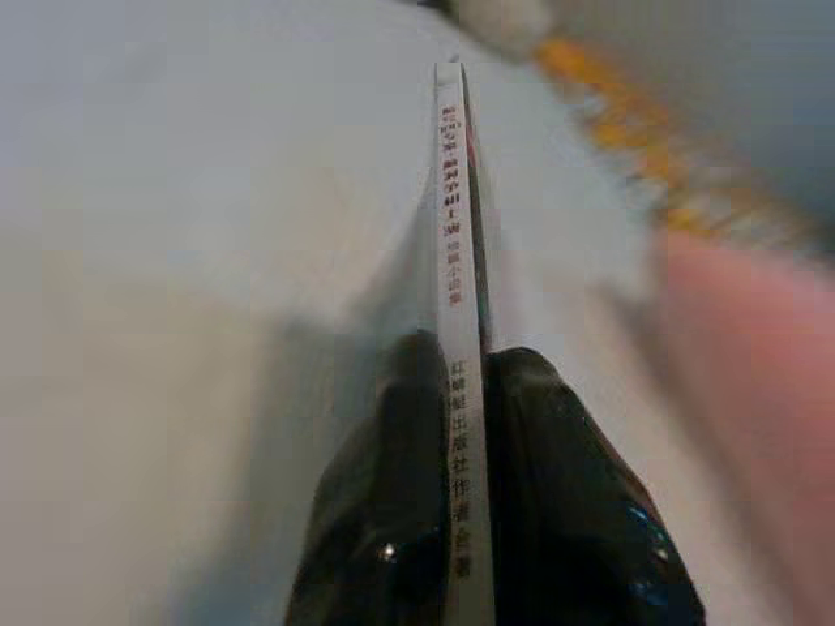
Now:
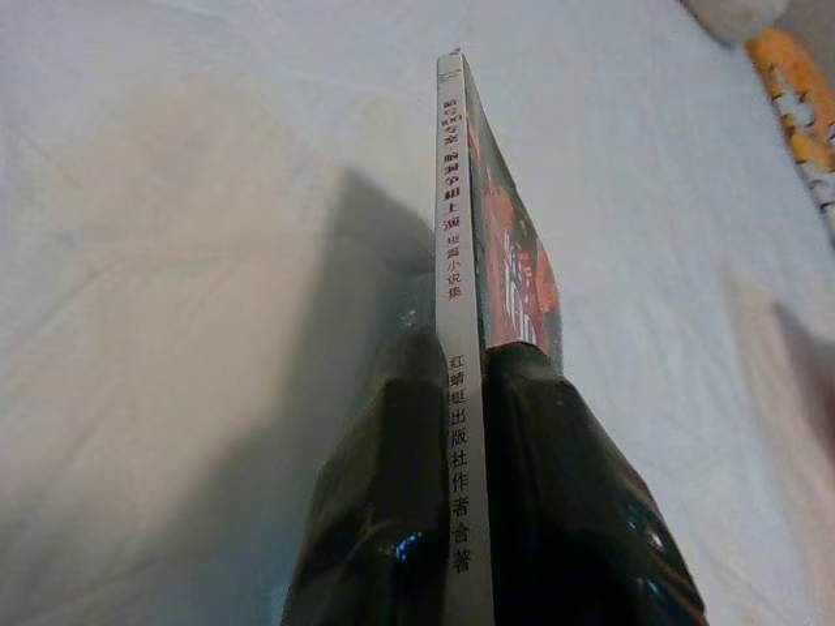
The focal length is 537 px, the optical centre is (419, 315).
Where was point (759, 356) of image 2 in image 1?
[583, 340]
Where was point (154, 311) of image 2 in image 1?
out of view
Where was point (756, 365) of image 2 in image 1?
[580, 350]
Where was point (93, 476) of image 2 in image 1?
out of view
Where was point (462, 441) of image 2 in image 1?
on the gripper
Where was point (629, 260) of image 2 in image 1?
hidden
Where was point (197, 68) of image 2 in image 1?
out of view
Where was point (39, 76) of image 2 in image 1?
out of view
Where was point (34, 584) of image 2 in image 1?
out of view
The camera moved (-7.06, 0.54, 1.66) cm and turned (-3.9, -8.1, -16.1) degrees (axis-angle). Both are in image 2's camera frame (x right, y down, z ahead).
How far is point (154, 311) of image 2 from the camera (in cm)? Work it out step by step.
Same point in image 1: out of view, so can't triangulate
Depth ≈ 15.8 cm
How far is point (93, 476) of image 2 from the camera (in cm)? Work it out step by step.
Same point in image 1: out of view, so can't triangulate
Depth ≈ 13.1 cm
